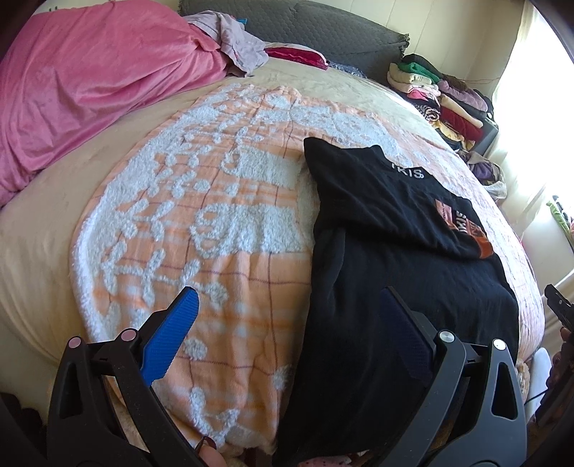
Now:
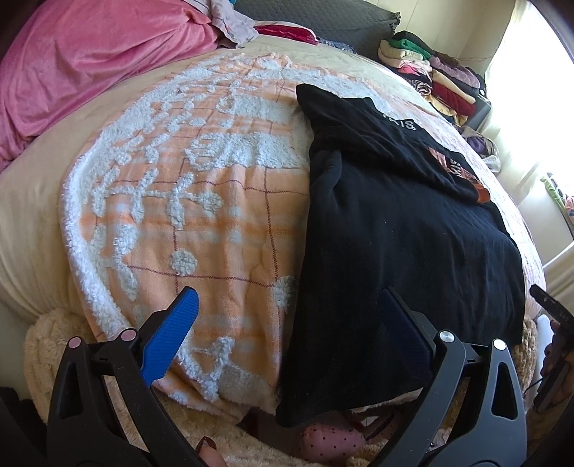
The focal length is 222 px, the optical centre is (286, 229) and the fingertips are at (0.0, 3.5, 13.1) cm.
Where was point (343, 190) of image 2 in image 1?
[342, 283]
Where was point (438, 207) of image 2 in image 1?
[436, 280]
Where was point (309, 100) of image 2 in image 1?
[316, 160]
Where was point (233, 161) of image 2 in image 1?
[237, 248]
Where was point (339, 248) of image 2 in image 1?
[332, 347]
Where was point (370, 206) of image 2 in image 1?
[366, 299]
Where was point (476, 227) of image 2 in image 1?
[473, 292]
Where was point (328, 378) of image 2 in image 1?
[316, 437]
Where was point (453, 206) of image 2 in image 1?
[453, 270]
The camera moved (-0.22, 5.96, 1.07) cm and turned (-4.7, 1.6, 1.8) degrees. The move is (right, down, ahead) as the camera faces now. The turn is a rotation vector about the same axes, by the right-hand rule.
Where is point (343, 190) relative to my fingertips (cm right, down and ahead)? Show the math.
In image 1: (342, 283)
Lens distortion: small
Corrected for the turn = (342, 283) rotated by (4.7, -1.6, -1.8) degrees = (336, 262)
Shift in y = 262 − 190 = 72 px
Pixels from centre = 262 − 229 = 33 px
Depth = (focal length × move down − pixels from centre × move ahead) ÷ shift = (222 × 5.96 − 33 × 1.07) ÷ 72 = (1323.12 − 35.31) ÷ 72 = 1287.81 ÷ 72 = 17.9 cm
Right of the camera = (x − centre x) × depth ÷ focal length = (343 − 286) × 17.9 ÷ 222 = 4.6 cm
Down from the camera = (y − centre y) × depth ÷ focal length = (190 − 229) × 17.9 ÷ 222 = -3.1 cm
From the fingertips = (right, down, depth) − fingertips = (4.6, -3.1, 17.9) − (0.0, 3.5, 13.1) = (4.6, -6.6, 4.8) cm
Between the fingers? no
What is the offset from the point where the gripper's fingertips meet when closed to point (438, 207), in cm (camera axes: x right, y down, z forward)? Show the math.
In image 1: (436, 280)
Lens distortion: too large to triangulate
Depth ≈ 20.7 cm
Right of the camera ≈ 17.2 cm
Down from the camera ≈ -2.4 cm
From the fingertips = (right, down, depth) − fingertips = (17.2, -2.4, 20.7) − (0.0, 3.5, 13.1) = (17.2, -5.9, 7.6) cm
Between the fingers? no
